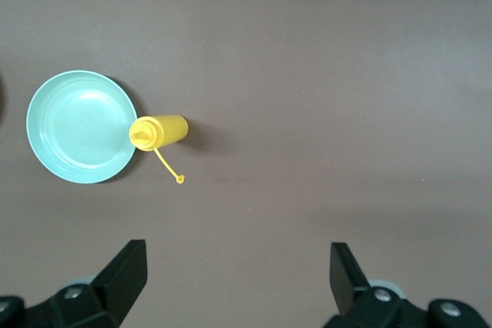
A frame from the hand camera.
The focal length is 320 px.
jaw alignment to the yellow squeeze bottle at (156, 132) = 13 cm left, then 3 cm up
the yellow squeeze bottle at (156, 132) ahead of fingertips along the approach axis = 26 cm
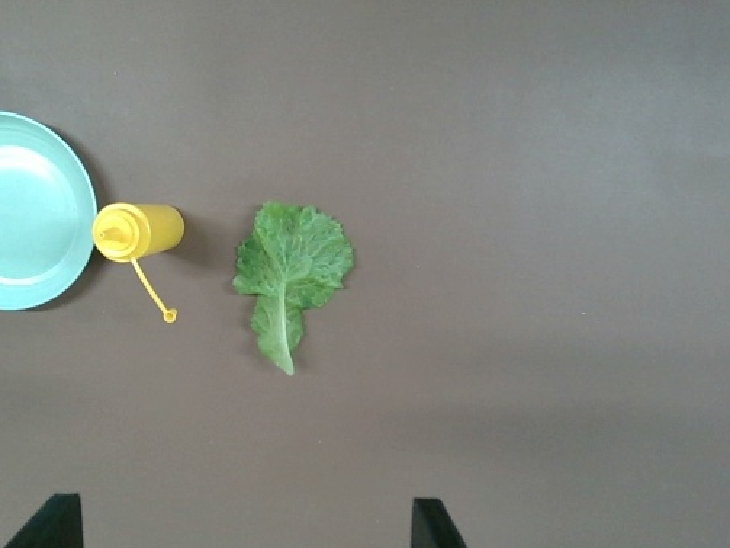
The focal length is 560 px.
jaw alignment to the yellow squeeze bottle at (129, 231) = 11 cm left, then 9 cm up
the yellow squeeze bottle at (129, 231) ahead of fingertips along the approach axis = 29 cm
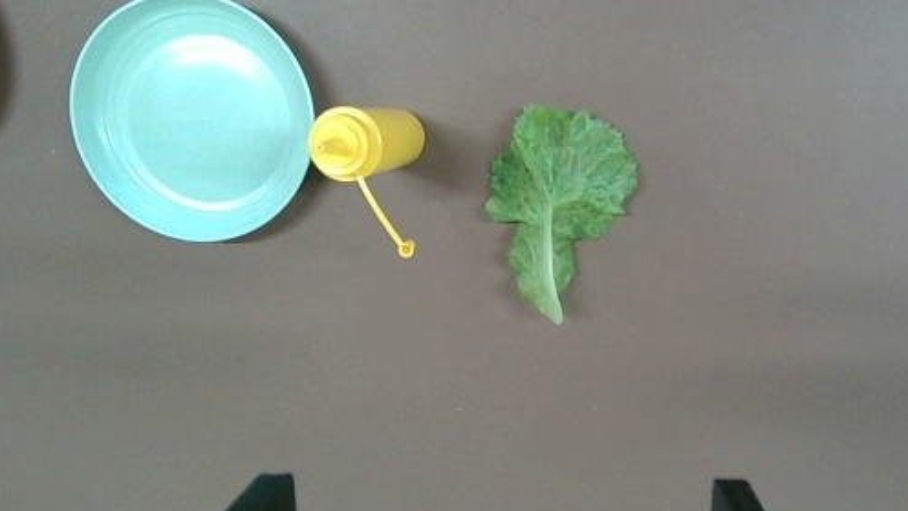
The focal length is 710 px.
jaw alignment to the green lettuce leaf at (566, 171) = 2 cm right, then 7 cm up
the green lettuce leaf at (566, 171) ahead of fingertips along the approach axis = 42 cm
